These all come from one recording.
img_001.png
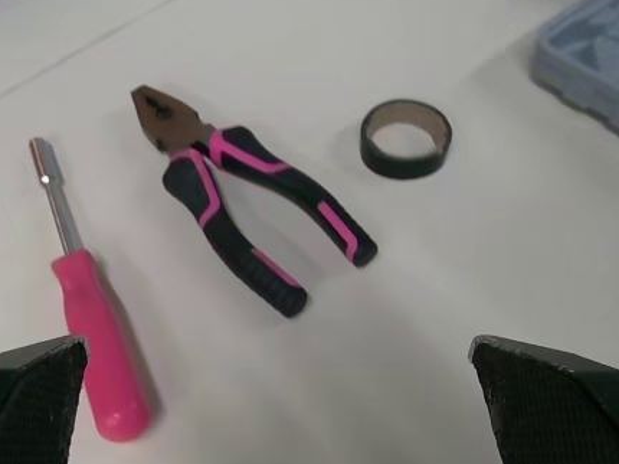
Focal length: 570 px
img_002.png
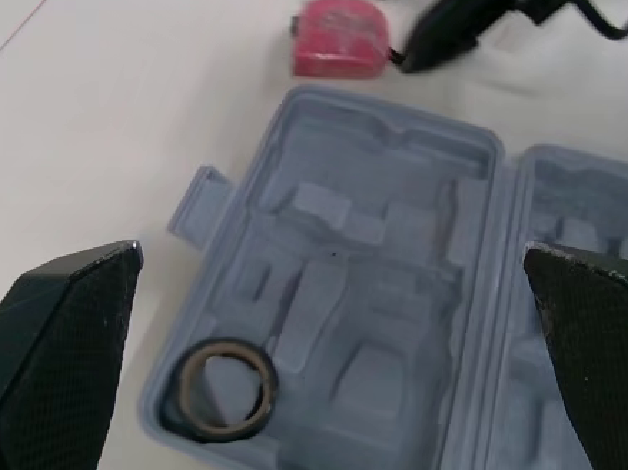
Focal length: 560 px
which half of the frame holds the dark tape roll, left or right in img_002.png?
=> left
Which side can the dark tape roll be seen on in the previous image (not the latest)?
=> right
